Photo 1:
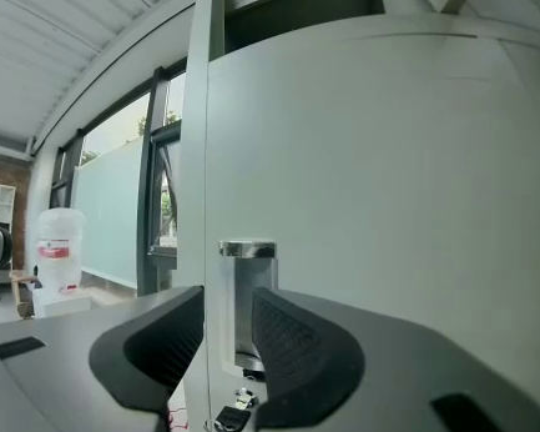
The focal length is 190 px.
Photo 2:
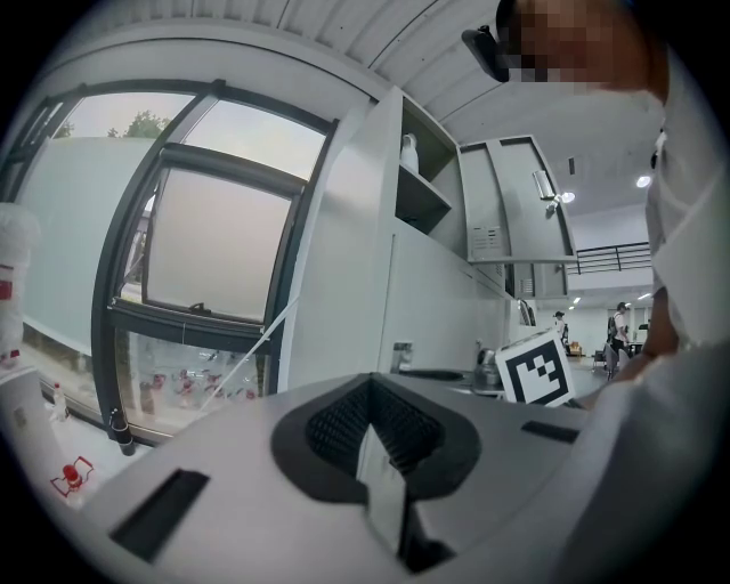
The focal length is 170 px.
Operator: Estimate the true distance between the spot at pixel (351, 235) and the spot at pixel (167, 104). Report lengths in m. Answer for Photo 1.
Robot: 1.660 m
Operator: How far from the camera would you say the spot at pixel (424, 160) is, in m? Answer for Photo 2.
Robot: 0.512 m
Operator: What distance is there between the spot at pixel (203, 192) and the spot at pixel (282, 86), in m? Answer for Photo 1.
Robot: 0.105 m
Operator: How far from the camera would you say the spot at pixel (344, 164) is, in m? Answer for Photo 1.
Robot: 0.116 m
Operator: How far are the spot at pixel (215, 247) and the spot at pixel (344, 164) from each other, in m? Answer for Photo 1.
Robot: 0.106 m
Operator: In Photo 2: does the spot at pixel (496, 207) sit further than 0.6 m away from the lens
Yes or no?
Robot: no
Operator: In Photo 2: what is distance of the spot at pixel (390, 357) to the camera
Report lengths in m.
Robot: 0.221 m
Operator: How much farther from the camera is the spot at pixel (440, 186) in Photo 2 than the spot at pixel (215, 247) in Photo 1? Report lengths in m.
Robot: 0.367 m
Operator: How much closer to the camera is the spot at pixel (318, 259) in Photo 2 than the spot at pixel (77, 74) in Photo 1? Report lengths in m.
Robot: 0.571 m
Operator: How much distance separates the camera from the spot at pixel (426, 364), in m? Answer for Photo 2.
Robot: 0.261 m
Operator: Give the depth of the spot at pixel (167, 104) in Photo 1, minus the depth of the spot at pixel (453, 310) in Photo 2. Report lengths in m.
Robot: 0.893 m
